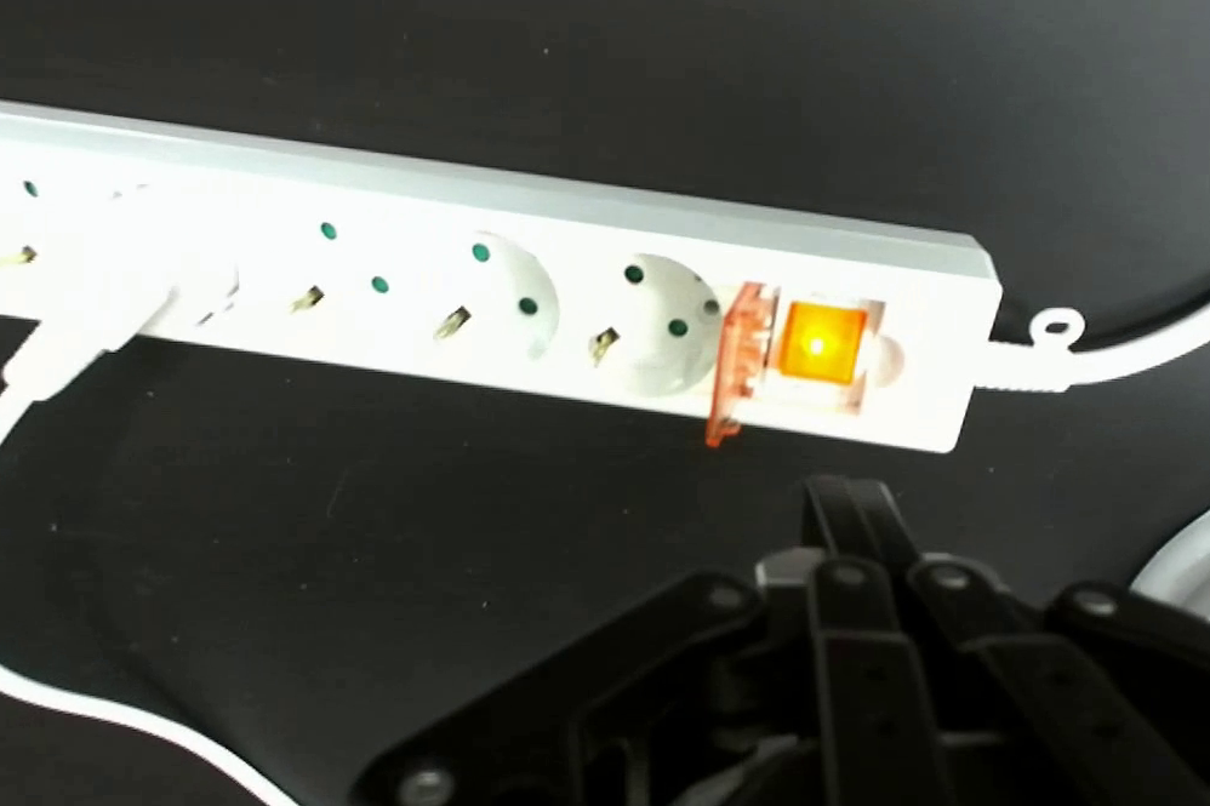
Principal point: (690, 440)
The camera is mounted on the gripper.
Give the bright orange switch's coordinates in the camera frame, in centimeters, with axes x right, y down, z forward.
[3.4, -2.7, 22.6]
Provide the 3D position vector of the white power strip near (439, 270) in the camera's frame, axes x right, y down, z forward, in centimeters.
[-6.7, -4.5, 23.7]
